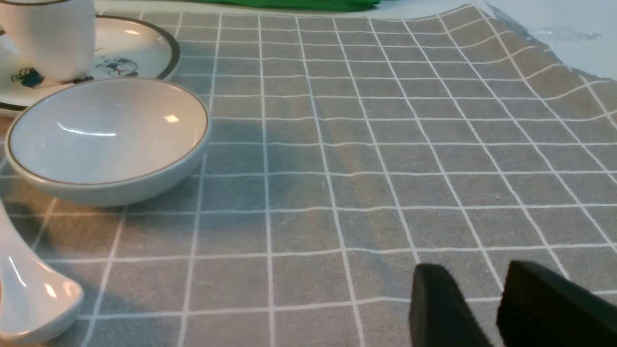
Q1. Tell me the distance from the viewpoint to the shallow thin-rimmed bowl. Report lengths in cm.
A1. 32.8 cm.

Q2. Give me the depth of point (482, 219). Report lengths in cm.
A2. 31.5 cm.

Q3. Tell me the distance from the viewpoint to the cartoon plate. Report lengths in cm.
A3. 45.1 cm.

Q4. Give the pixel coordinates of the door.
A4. No door visible.

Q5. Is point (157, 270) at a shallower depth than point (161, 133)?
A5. Yes.

